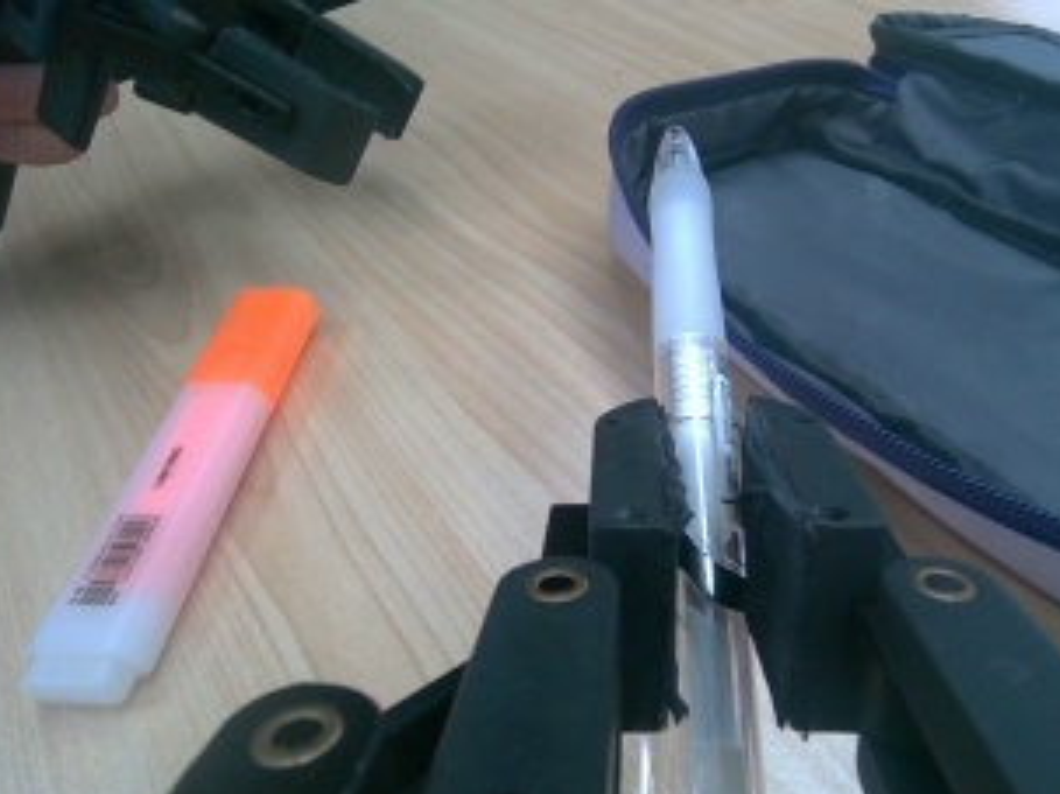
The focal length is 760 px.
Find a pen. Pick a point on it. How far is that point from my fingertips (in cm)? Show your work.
Where the fingertips would meet: pixel (698, 463), depth: about 11.2 cm
Pen: pixel (96, 645), depth: about 15.7 cm
Ahead = object depth - fingertip depth = 15.7 - 11.2 = 4.5 cm
Right of the fingertips: about -12.2 cm
Down from the fingertips: about 4.1 cm
Straight-line distance = sqrt(ahead^2 + right^2 + down^2) = sqrt(4.5^2 + (-12.2)^2 + 4.1^2) = 13.6 cm
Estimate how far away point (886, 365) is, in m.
0.199
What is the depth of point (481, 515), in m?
0.188
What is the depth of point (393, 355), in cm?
22.8
